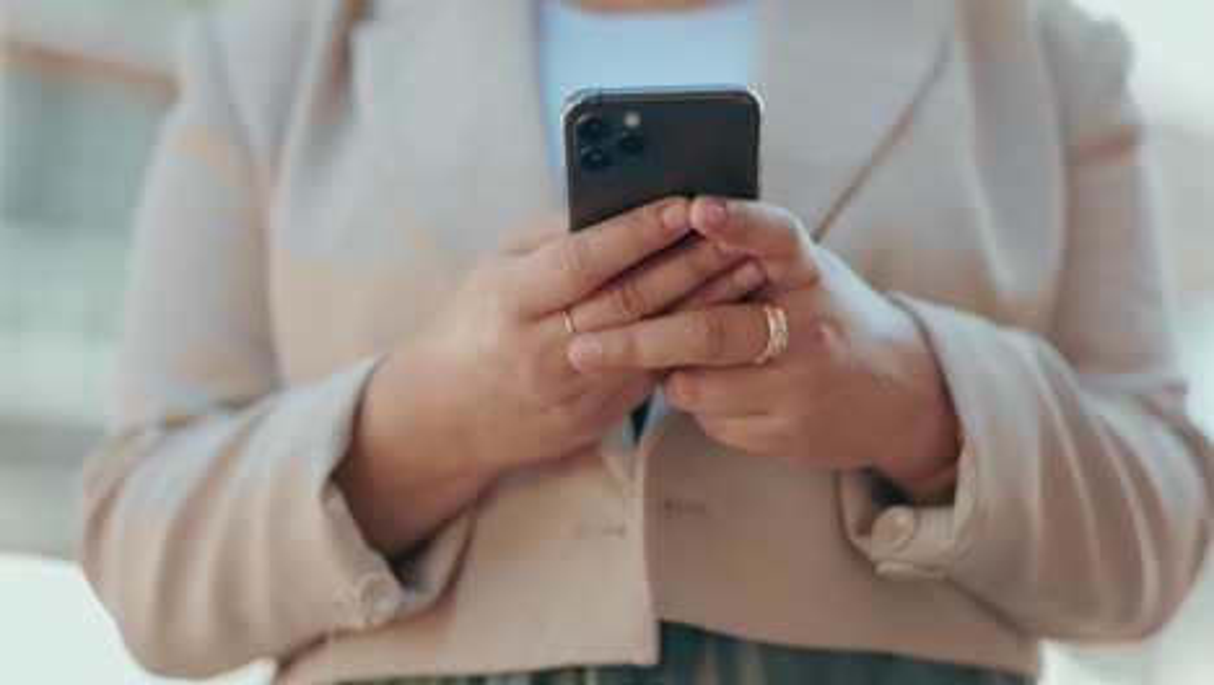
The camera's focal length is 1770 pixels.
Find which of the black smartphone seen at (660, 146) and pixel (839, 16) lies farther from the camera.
pixel (839, 16)
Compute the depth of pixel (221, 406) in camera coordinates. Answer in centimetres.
approximately 86.9 centimetres
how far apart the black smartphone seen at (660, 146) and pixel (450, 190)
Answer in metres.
approximately 0.198 metres
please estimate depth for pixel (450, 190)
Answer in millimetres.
approximately 833 millimetres
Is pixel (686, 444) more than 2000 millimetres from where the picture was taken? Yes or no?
no
